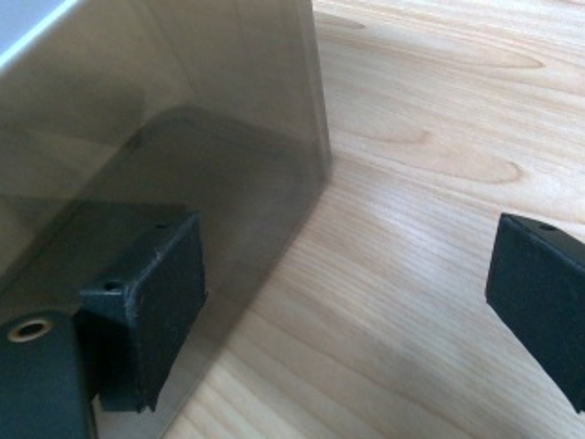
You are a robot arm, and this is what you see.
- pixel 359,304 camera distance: 0.146 m
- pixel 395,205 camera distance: 0.163 m
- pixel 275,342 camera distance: 0.146 m
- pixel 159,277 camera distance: 0.076 m
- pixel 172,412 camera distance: 0.143 m
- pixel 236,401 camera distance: 0.139 m
